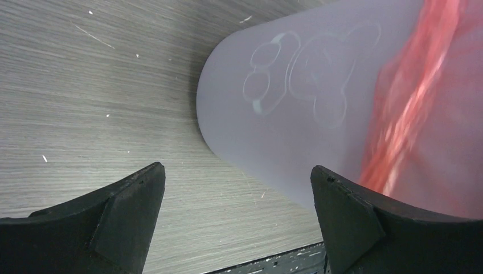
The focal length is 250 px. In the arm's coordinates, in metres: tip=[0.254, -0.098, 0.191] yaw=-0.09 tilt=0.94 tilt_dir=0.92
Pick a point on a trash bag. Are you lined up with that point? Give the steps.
Trash bag: at (428, 116)
Where the gripper would land if it went straight down: (151, 139)
Error right in the picture ≈ 0.081 m
Error up in the picture ≈ 0.031 m
Picture right, in the arm's axes = (cos(yaw), sin(yaw)) = (cos(-0.09), sin(-0.09)) = (0.996, -0.090)
Picture up, in the arm's axes = (-sin(yaw), cos(yaw)) = (0.090, 0.996)
Move = error right × picture right + error up × picture up = 0.081 × (0.996, -0.090) + 0.031 × (0.090, 0.996) = (0.083, 0.024) m
Goal = tip + move = (0.254, -0.098) + (0.083, 0.024) = (0.337, -0.074) m
Distance to move = √(0.083² + 0.024²) = 0.086 m
Lined up (within 0.02 m)? 0.086 ≥ 0.02, so no
